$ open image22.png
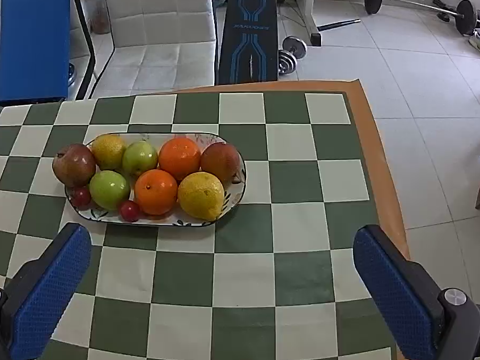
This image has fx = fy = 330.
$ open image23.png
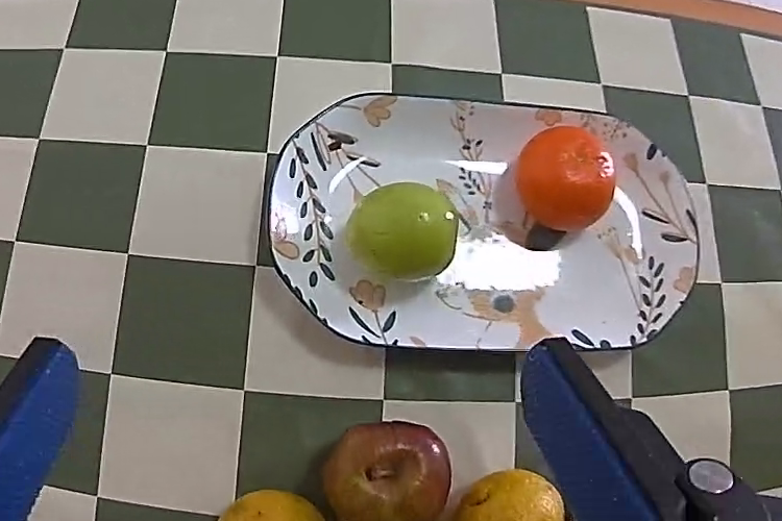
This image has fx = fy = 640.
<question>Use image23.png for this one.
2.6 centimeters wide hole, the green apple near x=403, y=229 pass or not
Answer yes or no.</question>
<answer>No.</answer>
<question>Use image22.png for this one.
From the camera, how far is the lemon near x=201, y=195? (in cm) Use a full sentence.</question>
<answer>Looking through the camera, the lemon near x=201, y=195 is about 41.2 centimeters away.</answer>
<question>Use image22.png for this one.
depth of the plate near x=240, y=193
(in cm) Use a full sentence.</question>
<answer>The distance from the camera to the plate near x=240, y=193 comes out to 45.1 centimeters.</answer>
